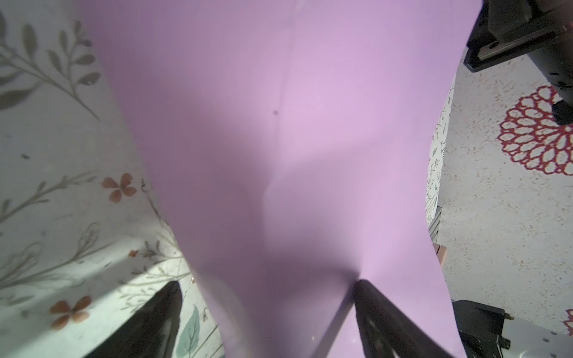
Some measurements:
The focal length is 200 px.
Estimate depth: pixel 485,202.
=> Roughly 0.490 m
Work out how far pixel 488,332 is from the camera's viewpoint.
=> Roughly 0.298 m
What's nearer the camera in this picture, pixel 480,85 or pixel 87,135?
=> Pixel 87,135
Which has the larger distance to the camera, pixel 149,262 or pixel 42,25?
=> Pixel 149,262
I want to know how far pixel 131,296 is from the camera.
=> Roughly 0.096 m
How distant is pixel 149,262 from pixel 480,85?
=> Roughly 0.642 m
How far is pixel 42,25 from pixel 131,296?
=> Roughly 0.105 m
